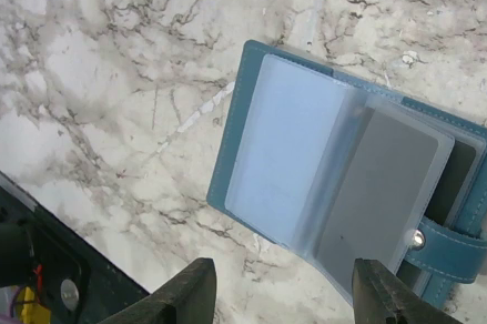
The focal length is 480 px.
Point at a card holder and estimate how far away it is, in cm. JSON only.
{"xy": [357, 174], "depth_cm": 23.2}
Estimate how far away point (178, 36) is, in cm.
32.6
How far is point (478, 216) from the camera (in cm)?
21.0
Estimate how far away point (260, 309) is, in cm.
30.3
